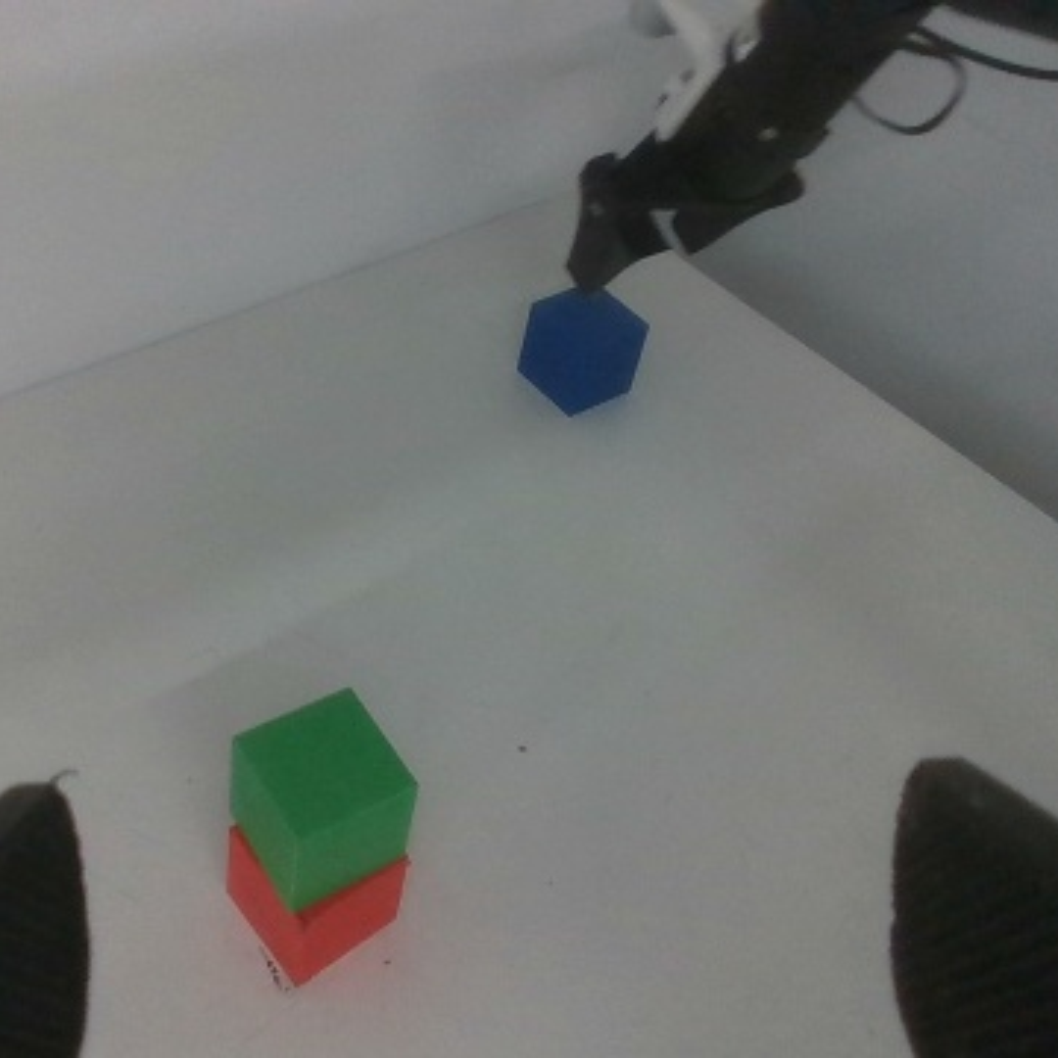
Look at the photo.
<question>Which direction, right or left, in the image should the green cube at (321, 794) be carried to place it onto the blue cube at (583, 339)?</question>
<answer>Right</answer>
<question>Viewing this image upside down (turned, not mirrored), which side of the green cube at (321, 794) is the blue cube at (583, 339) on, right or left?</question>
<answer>Left</answer>
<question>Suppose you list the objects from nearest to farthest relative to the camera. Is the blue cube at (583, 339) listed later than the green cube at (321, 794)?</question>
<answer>Yes</answer>
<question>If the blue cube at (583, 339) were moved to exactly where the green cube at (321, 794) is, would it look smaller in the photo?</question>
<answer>No</answer>
